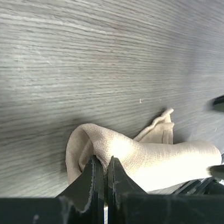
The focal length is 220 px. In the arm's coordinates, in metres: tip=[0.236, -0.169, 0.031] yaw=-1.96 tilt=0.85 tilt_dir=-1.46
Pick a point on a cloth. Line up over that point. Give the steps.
Cloth: pixel (153, 160)
Going straight down, the gripper lands at: (83, 147)
Offset right in the picture: about 0.055 m
Offset up in the picture: about -0.026 m
Picture right, in the arm's axes = (cos(yaw), sin(yaw)) = (cos(-1.96), sin(-1.96)) = (-0.379, -0.925)
Picture up, in the arm's axes = (-sin(yaw), cos(yaw)) = (0.925, -0.379)
Move = offset right * picture right + offset up * picture up = 0.055 * (-0.379, -0.925) + (-0.026) * (0.925, -0.379) = (-0.045, -0.041) m
Goal = tip + move = (0.236, -0.169) + (-0.045, -0.041) = (0.191, -0.210) m
Length of the move = sqrt((-0.045)^2 + (-0.041)^2) = 0.061 m
Already lined up (within 0.02 m)? 0.061 >= 0.02, so no
